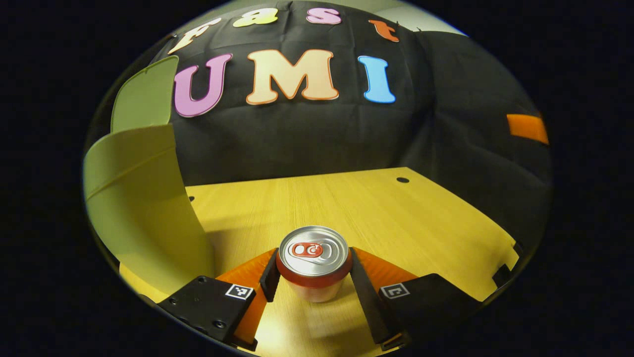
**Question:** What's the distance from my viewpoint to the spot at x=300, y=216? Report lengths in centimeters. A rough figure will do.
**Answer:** 39 centimeters.

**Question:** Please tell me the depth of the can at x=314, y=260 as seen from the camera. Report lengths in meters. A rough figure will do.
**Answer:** 0.11 meters.

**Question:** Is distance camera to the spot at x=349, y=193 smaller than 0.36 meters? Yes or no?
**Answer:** No.

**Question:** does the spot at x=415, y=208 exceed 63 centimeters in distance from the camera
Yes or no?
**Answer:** No.

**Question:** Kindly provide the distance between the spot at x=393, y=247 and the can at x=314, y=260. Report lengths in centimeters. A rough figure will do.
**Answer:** 24 centimeters.

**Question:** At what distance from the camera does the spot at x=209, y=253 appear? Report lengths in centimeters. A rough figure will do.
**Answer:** 22 centimeters.

